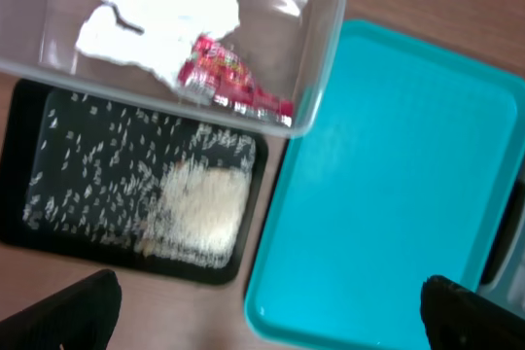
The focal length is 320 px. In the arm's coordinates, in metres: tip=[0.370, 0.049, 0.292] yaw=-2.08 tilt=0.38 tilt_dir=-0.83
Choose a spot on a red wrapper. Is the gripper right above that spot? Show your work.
Red wrapper: at (216, 78)
Where the gripper would land: (241, 181)
Gap right in the image ~ -0.028 m
Gap up in the image ~ 0.118 m
Image right, in the arm's axes = (cos(yaw), sin(yaw)) = (cos(-2.08), sin(-2.08)) = (-0.487, -0.873)
Image up, in the arm's axes = (-sin(yaw), cos(yaw)) = (0.873, -0.487)
Move = gap right * image right + gap up * image up = -0.028 * (-0.487, -0.873) + 0.118 * (0.873, -0.487) = (0.117, -0.033) m
Goal = tip + move = (0.370, 0.049) + (0.117, -0.033) = (0.487, 0.016) m
Length of the move = sqrt(0.117**2 + (-0.033)**2) = 0.122 m
Lined up (within 0.02 m)? 0.122 >= 0.02, so no
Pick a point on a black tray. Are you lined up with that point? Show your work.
Black tray: at (11, 229)
Where the gripper would land: (241, 181)
Gap right in the image ~ -0.264 m
Gap up in the image ~ -0.054 m
Image right, in the arm's axes = (cos(yaw), sin(yaw)) = (cos(-2.08), sin(-2.08)) = (-0.487, -0.873)
Image up, in the arm's axes = (-sin(yaw), cos(yaw)) = (0.873, -0.487)
Move = gap right * image right + gap up * image up = -0.264 * (-0.487, -0.873) + (-0.054) * (0.873, -0.487) = (0.081, 0.257) m
Goal = tip + move = (0.370, 0.049) + (0.081, 0.257) = (0.451, 0.306) m
Length of the move = sqrt(0.081**2 + 0.257**2) = 0.269 m
Lined up (within 0.02 m)? 0.269 >= 0.02, so no
